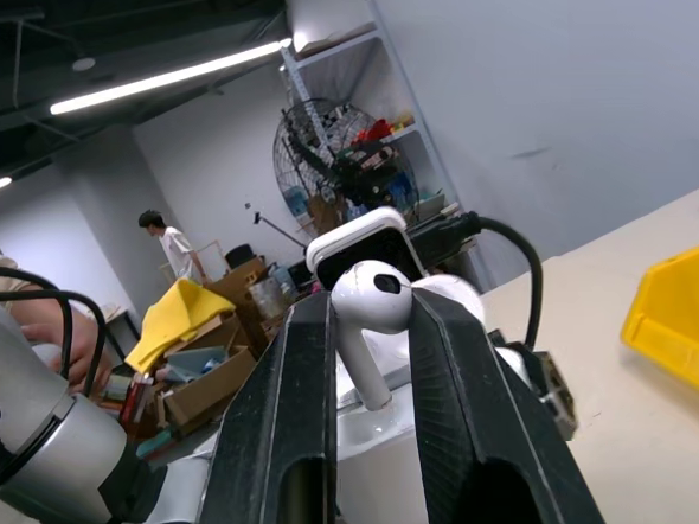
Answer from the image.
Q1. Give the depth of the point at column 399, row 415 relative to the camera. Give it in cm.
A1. about 12.0 centimetres

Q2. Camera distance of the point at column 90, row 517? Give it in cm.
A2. about 25.0 centimetres

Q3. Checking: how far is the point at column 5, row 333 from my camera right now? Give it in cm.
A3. about 24.4 centimetres

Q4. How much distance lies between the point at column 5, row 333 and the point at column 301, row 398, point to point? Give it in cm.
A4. about 25.6 centimetres

